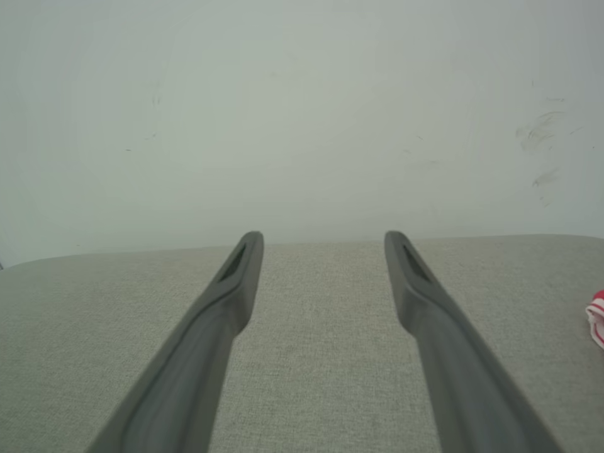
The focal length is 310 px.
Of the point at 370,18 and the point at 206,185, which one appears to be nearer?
the point at 370,18

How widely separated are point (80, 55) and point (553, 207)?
3.334 ft

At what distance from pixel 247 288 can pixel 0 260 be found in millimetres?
1283

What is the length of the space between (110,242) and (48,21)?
0.509 meters

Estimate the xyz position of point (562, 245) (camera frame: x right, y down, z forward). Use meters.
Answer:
(0.351, 0.025, 0.386)

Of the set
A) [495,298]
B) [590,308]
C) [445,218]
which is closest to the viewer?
[590,308]

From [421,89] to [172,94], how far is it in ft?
1.602

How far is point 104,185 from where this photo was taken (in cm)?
76.1

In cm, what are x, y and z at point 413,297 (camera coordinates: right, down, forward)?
(2.9, 1.9, 7.9)

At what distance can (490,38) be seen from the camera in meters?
0.484

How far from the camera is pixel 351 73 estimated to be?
0.551 m

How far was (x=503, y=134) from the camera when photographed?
21.30 inches

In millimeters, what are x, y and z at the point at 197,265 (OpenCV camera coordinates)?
(-158, 59, 476)

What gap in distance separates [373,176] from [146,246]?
60.1 cm

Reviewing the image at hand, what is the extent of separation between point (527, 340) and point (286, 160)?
51.3 centimetres

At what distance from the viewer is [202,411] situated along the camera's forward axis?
63mm

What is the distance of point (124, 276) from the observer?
0.477 meters

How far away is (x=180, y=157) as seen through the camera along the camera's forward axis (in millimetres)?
687

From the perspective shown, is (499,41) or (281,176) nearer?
(499,41)

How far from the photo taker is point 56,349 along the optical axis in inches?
13.19

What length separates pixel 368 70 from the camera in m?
0.544

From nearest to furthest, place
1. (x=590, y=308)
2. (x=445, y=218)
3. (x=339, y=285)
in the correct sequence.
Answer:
(x=590, y=308) → (x=339, y=285) → (x=445, y=218)
